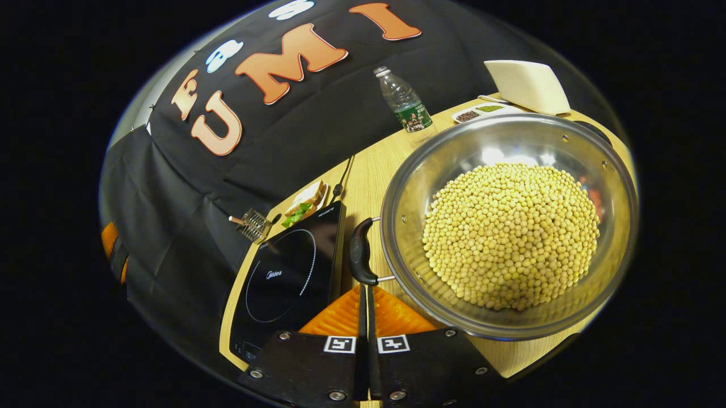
Prompt: Check whether the distance from the camera to the point at (423, 100) exceeds 50in. (yes/no)
Response: No.

Prompt: Is the point at (255, 297) in front of the point at (433, 258), as seen from the camera? (yes/no)
Response: No.

Prompt: depth from camera for the point at (427, 179)
Report lengths in inches. Digits only.
Response: 8.9

Prompt: Tell me if the point at (390, 321) is farther away than the point at (503, 191). (yes/no)
Response: No.

Prompt: How far is the point at (422, 214) from where the picture was taken in inches? Digits only.
Response: 8.6

Prompt: Tell me how far it is between the point at (423, 100) and the point at (427, 179). Report lengths in inches. Digits only.
Response: 20.3

